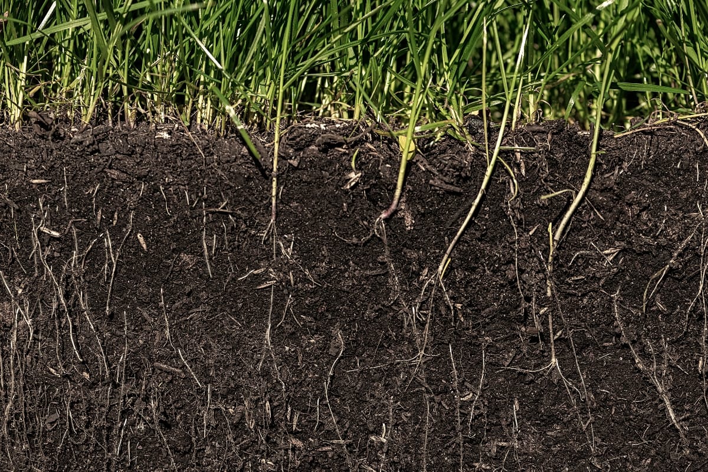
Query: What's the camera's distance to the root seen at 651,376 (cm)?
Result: roughly 17.8 centimeters
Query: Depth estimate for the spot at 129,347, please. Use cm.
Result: roughly 18.1 centimeters
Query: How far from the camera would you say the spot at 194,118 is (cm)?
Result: roughly 18.5 centimeters
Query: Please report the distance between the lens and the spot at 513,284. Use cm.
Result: roughly 17.6 centimeters
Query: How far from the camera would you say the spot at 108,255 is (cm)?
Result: roughly 17.7 centimeters
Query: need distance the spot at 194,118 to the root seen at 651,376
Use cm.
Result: roughly 16.1 centimeters
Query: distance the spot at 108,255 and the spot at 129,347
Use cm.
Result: roughly 2.9 centimeters
